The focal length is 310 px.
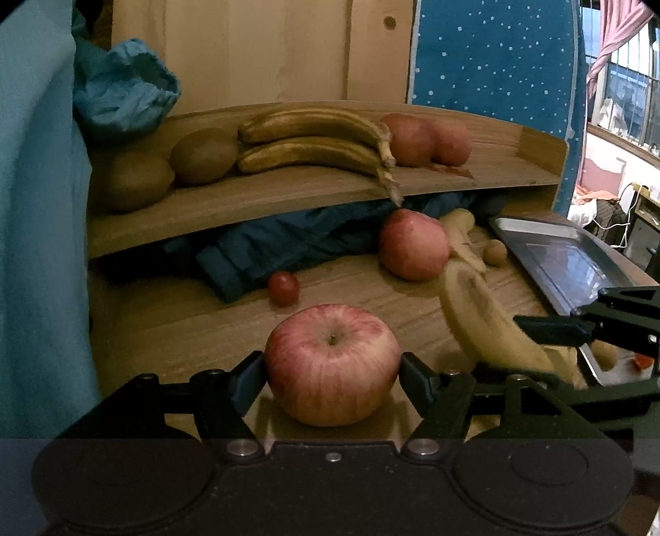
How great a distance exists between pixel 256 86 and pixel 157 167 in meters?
0.148

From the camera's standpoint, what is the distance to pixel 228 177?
0.270 m

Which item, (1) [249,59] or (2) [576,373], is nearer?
(2) [576,373]

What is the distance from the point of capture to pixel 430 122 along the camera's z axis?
32.6cm

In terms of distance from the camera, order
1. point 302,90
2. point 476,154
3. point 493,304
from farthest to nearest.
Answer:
1. point 476,154
2. point 302,90
3. point 493,304

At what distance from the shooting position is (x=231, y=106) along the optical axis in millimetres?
256

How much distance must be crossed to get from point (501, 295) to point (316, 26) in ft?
1.138

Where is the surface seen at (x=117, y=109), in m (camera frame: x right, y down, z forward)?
(-0.169, -0.138, 0.169)

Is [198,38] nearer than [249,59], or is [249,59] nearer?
[198,38]

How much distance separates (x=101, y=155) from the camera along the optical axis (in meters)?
0.187

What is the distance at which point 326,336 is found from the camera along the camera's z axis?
143mm

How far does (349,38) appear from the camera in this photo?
10.85 inches

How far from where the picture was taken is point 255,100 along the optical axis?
0.942ft

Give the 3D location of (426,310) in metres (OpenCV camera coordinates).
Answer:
(0.076, 0.021, 0.239)

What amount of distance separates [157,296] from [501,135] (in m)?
0.573

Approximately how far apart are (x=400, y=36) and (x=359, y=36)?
0.061m

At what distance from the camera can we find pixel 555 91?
1.337 feet

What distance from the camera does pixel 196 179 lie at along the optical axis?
0.242m

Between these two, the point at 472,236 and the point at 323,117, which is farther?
the point at 472,236

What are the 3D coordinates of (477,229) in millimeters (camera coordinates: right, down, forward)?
(189, -71, 367)

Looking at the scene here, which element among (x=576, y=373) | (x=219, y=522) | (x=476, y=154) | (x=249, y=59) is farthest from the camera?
(x=476, y=154)

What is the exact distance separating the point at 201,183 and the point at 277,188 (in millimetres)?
71

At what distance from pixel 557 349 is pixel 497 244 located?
6.64 inches
